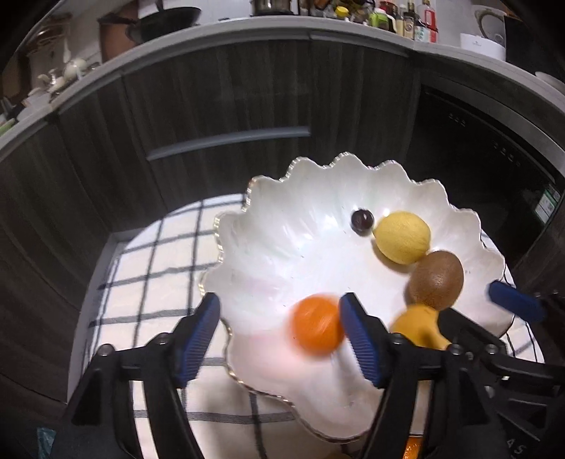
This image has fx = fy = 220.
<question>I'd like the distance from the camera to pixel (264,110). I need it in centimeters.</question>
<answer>60.0</answer>
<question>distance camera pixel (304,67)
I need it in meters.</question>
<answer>0.502</answer>
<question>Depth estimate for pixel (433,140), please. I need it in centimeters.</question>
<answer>54.3</answer>
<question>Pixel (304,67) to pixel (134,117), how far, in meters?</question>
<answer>0.570</answer>
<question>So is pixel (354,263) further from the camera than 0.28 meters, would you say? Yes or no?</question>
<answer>No.</answer>
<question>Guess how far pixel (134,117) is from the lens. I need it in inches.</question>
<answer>20.3</answer>
